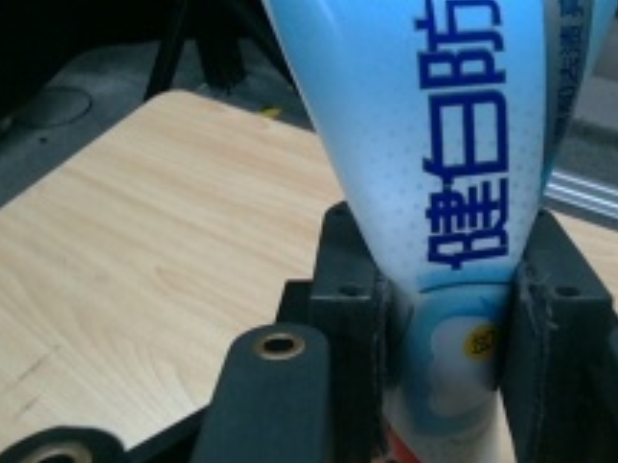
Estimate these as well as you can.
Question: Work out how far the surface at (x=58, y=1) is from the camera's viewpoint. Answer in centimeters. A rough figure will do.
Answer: It's about 154 centimeters away.

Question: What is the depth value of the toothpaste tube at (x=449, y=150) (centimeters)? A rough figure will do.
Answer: The depth is 7 centimeters.

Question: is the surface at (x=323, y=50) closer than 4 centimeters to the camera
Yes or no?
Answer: No

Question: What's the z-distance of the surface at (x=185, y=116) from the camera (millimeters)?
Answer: Roughly 602 millimeters.

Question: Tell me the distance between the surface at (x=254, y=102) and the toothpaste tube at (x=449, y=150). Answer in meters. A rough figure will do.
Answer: Around 1.77 meters.

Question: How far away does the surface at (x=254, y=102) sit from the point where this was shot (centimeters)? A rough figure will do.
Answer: 179 centimeters.

